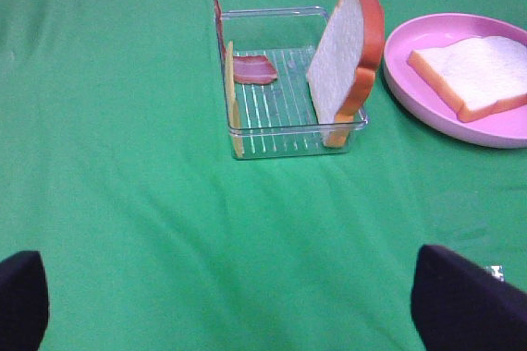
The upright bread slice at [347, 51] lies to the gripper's right.
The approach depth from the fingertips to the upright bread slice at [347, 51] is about 32.3 centimetres.
